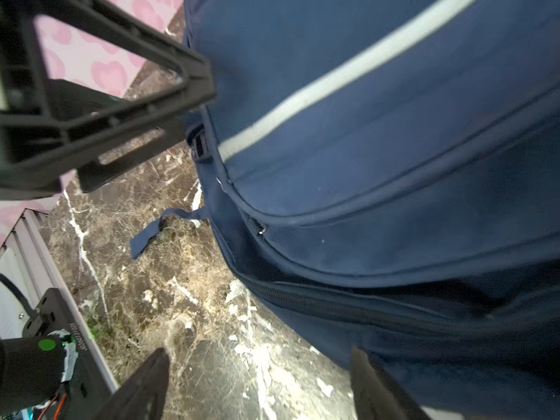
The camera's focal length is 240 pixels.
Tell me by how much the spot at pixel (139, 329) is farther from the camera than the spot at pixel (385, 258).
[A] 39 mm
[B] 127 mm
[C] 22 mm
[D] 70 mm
B
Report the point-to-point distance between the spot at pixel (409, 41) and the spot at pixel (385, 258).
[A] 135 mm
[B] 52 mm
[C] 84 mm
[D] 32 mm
C
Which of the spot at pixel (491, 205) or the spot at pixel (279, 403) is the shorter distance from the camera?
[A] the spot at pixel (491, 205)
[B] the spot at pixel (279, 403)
A
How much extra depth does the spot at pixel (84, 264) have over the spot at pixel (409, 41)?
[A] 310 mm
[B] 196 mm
B
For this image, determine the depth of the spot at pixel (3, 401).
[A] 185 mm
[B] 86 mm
A
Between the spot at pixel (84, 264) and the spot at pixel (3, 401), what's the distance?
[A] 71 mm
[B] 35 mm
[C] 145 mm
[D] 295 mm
C
